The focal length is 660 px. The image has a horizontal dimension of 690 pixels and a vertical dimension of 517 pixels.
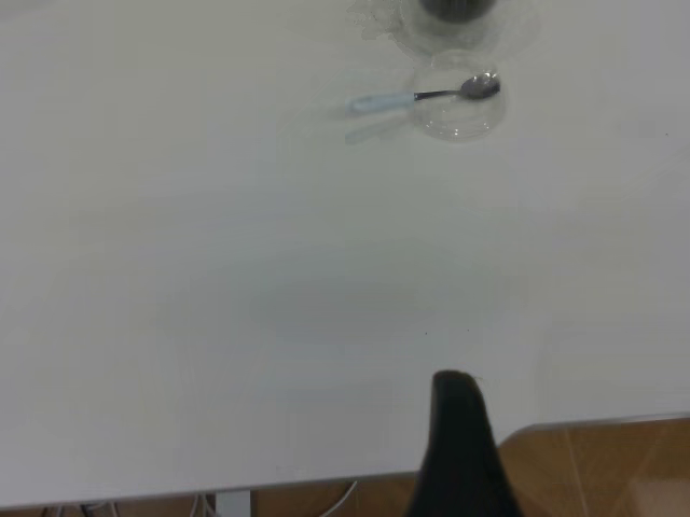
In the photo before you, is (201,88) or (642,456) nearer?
(201,88)

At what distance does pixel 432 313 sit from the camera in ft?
1.614

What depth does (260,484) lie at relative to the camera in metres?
0.442

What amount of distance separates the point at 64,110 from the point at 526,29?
41.6cm

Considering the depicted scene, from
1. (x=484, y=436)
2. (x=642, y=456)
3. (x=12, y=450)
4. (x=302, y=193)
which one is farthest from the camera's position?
(x=642, y=456)

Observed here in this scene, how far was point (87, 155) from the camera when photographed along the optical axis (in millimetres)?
554

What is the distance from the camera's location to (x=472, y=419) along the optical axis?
0.106 meters

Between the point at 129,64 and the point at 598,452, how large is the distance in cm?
117.4

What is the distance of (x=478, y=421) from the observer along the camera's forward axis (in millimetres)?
106

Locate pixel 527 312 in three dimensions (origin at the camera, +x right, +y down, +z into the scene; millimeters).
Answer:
(130, 35, 491)

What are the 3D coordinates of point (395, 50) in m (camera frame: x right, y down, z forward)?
(0.039, -0.196, 0.601)

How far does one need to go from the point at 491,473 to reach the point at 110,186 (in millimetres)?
507

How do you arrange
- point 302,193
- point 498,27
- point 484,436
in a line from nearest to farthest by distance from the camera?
point 484,436 < point 302,193 < point 498,27

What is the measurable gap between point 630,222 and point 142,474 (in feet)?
1.330

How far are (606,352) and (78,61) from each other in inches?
19.98

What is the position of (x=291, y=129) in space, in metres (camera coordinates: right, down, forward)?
(-0.052, -0.117, 0.565)

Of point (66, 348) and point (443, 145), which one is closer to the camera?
point (66, 348)

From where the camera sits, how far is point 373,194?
0.537 m

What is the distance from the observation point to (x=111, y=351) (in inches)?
18.98

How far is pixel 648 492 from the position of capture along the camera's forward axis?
4.336 feet

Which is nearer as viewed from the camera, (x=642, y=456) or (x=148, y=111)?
(x=148, y=111)

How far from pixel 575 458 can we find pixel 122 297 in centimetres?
111.7

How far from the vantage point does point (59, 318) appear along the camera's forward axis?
0.493 metres
